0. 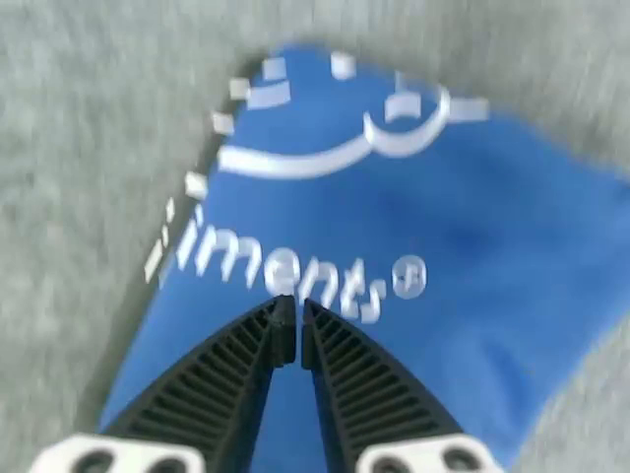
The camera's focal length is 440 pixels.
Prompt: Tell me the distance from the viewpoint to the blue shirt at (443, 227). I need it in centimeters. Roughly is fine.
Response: Estimated at 17 cm.

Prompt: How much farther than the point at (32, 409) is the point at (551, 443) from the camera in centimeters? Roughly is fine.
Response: I'd say 5 cm.

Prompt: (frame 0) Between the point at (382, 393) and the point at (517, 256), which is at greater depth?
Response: Farther: the point at (517, 256)

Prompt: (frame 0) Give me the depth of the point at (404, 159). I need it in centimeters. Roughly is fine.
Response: Around 17 cm.

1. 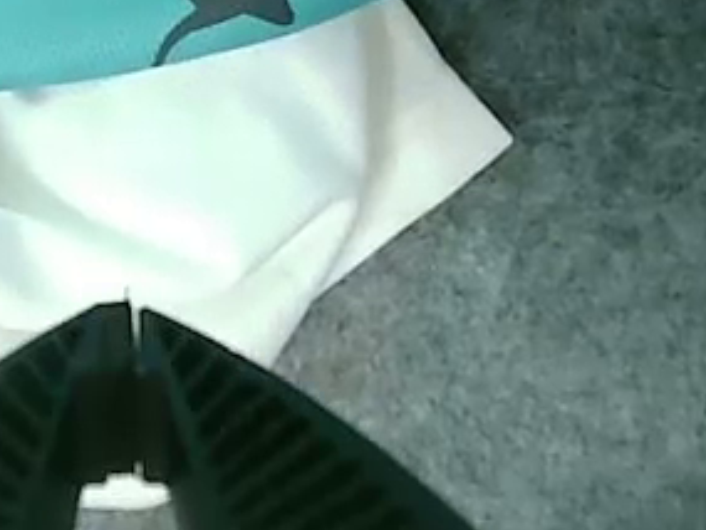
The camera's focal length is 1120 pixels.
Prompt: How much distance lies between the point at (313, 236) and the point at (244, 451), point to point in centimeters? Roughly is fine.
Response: About 8 cm apart.

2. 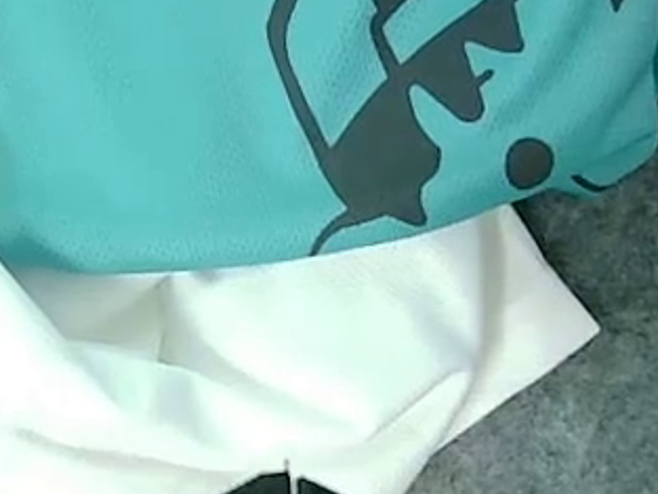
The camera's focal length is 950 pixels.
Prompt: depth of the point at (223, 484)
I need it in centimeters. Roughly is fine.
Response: Approximately 19 cm.

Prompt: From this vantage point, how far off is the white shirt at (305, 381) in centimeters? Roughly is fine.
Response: The white shirt at (305, 381) sits about 19 cm away.

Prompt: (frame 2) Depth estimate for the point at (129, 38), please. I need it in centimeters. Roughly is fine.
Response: Approximately 19 cm.

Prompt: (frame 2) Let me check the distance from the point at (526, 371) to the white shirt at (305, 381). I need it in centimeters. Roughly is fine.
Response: I get 5 cm.

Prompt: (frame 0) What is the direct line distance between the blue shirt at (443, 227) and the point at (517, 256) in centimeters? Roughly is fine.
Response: About 3 cm.

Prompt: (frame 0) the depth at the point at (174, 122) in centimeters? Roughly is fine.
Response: Somewhere near 17 cm.

